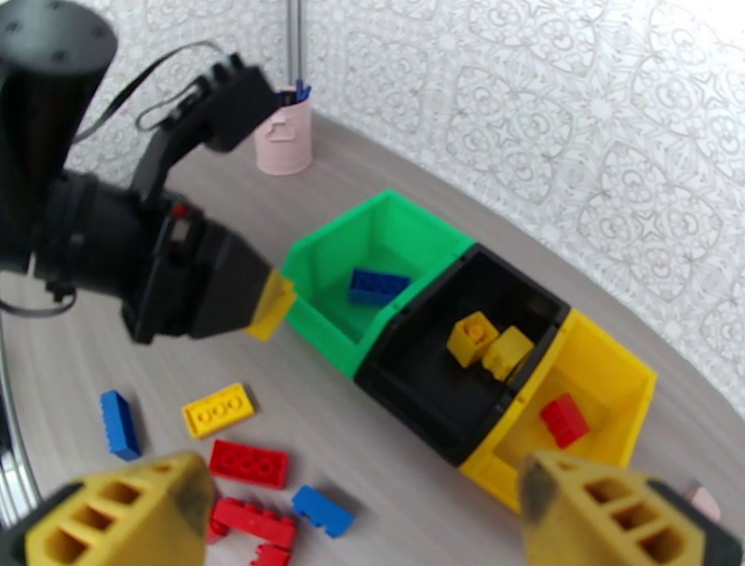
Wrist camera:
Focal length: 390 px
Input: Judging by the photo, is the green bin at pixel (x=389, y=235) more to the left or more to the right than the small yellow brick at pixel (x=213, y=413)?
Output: Right.
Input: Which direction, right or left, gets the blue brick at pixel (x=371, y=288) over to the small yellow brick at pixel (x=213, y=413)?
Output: Left.
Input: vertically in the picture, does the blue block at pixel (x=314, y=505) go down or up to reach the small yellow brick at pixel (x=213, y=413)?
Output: Up.
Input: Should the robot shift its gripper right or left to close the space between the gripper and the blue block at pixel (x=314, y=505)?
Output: Left.
